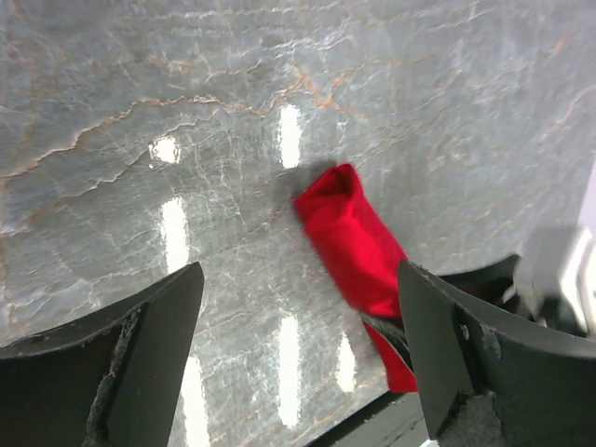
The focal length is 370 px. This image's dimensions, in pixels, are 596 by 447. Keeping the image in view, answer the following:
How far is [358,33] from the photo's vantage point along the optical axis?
23.9cm

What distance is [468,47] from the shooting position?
0.316 metres

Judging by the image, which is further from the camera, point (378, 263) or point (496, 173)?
point (496, 173)

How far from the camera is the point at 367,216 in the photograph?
24.8cm

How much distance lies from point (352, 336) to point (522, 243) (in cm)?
34.6

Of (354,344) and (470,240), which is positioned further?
(470,240)

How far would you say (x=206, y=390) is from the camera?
244 mm

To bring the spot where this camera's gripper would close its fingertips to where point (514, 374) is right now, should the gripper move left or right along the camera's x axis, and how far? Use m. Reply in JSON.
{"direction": "right", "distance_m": 0.040}

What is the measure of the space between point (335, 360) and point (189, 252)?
0.182 metres

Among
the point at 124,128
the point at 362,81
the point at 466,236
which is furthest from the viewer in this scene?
the point at 466,236

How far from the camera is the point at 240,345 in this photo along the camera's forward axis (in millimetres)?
251

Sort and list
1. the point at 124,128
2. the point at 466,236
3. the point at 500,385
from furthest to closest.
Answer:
the point at 466,236, the point at 124,128, the point at 500,385

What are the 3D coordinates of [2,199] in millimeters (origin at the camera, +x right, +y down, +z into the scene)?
(-125, -11, 150)

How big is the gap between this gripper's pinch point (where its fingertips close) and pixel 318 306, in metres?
0.148

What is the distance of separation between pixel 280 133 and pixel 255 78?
0.035 metres

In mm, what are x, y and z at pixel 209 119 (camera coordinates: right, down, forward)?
(-50, -56, 194)

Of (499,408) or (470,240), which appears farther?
(470,240)

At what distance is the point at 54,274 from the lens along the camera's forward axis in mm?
170

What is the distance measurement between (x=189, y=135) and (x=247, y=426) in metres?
0.221

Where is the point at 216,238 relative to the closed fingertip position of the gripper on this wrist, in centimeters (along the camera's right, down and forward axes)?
(-5.0, -1.0, 6.8)

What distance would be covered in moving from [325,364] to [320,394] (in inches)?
1.24

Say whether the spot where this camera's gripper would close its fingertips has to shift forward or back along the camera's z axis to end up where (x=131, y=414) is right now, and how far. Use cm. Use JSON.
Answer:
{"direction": "back", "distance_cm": 6.1}

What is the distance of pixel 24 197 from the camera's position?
0.155m

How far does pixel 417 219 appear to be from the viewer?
1.119 feet

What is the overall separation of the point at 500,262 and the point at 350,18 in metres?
0.192

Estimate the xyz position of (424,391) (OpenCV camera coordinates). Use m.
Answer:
(0.039, 0.053, 0.116)

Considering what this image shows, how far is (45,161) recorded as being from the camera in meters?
0.156
